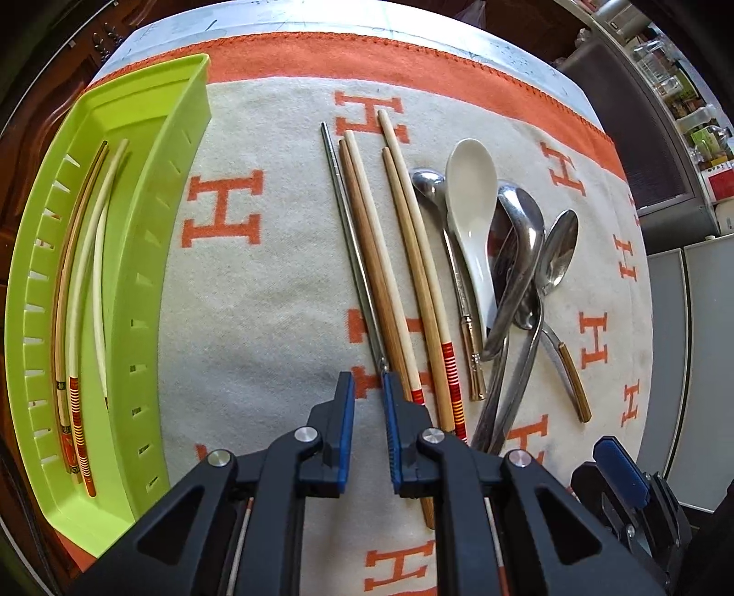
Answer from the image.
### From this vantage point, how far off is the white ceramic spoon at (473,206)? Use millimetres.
144 mm

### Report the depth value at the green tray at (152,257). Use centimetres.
10.6 cm

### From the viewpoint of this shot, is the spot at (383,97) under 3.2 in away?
nope

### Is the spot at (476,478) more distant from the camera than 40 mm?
yep

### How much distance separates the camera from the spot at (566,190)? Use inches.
7.1 in

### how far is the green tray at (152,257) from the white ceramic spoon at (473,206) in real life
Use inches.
6.8 in

